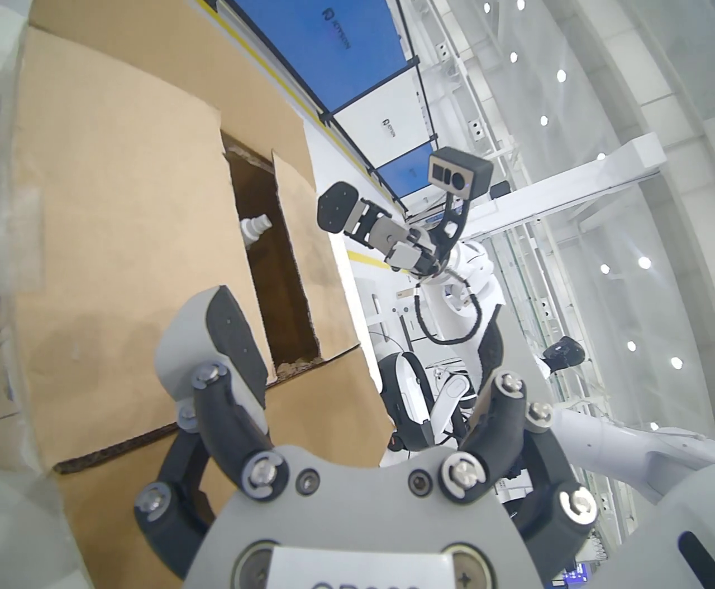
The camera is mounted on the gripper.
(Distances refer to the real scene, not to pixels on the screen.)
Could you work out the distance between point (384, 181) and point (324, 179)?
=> Somewhere around 2.17 m.
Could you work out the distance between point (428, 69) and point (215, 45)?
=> Somewhere around 6.26 m.
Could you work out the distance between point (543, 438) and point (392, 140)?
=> Somewhere around 4.01 m.
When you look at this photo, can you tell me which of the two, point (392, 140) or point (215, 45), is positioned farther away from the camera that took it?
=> Point (392, 140) is deeper.
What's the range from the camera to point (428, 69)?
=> Around 4.86 m.
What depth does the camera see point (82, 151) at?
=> 0.13 m from the camera.
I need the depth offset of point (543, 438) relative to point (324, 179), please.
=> Something like -2.41 m.
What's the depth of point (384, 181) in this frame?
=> Roughly 4.37 m.
